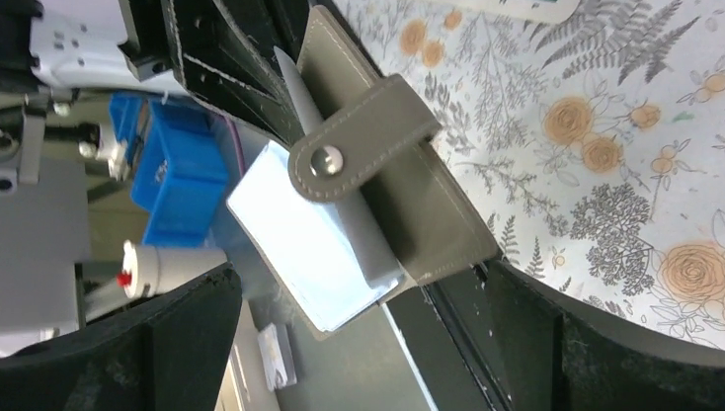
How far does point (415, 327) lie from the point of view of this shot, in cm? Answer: 45.4 centimeters
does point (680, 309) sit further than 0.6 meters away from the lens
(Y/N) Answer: N
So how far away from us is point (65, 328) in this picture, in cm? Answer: 198.1 centimeters
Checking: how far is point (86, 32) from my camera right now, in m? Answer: 0.430 meters
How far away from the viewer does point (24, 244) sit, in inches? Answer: 79.9 inches
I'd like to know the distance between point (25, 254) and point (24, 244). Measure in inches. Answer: 2.0 inches
